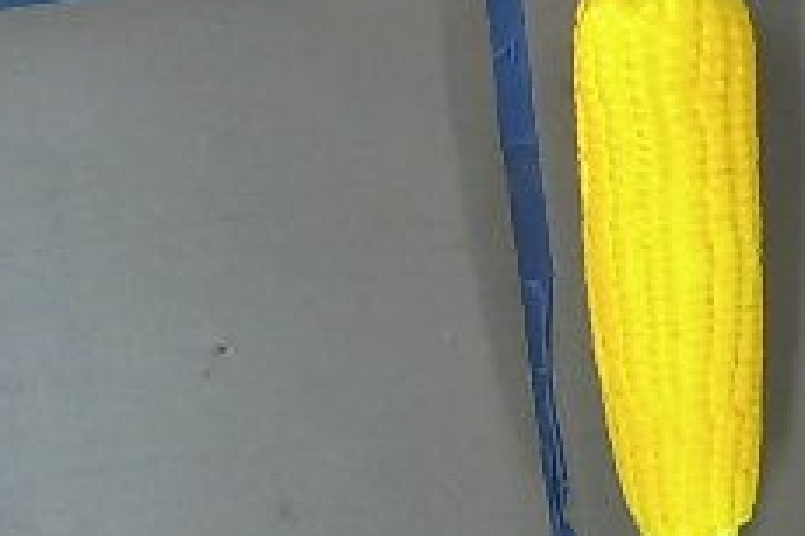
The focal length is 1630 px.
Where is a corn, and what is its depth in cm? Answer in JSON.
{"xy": [663, 36], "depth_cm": 41.0}
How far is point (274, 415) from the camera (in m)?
0.47
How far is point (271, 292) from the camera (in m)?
0.47
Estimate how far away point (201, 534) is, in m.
0.48
